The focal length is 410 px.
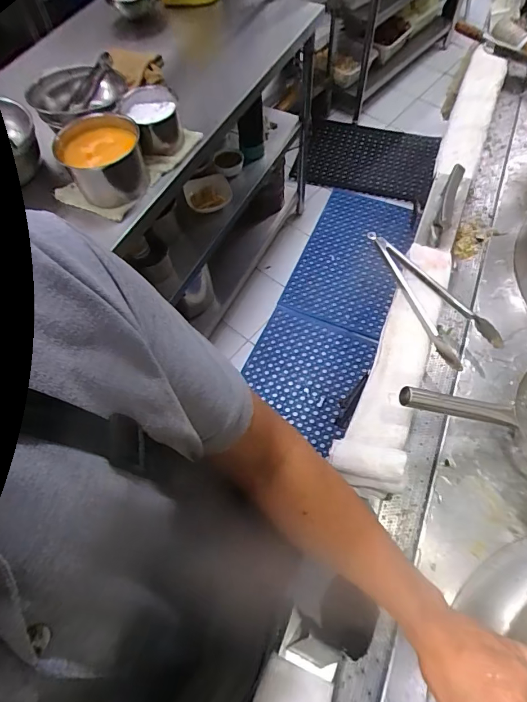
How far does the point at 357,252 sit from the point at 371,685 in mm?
1703

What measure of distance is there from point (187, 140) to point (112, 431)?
0.971 meters

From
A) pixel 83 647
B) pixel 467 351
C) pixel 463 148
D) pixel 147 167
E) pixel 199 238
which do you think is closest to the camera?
pixel 83 647

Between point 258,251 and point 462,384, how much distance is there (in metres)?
1.220

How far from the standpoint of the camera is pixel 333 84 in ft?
7.268

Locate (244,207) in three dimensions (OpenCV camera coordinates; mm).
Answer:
(-79, -580, 1664)

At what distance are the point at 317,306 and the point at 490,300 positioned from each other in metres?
0.996

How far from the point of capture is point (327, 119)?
8.214 feet

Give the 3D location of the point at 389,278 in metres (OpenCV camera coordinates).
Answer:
(0.586, -0.337, 1.913)

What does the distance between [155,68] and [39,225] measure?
114.7cm

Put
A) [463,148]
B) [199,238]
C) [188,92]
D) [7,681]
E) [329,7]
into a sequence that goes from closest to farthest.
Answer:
1. [7,681]
2. [463,148]
3. [188,92]
4. [199,238]
5. [329,7]

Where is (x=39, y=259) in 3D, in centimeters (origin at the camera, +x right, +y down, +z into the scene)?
(-11.7, -4.8, 21.5)

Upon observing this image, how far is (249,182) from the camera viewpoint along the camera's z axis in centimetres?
156.9

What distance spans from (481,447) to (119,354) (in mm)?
710

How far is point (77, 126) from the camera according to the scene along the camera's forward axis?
35.14 inches

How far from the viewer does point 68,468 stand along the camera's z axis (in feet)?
0.631

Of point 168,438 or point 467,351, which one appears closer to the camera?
point 168,438

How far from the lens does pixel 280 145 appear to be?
5.333ft

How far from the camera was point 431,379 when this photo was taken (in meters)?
0.816

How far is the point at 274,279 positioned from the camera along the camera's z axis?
1.922 metres

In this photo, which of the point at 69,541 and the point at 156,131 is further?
the point at 156,131

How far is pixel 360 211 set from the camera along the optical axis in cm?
209.8
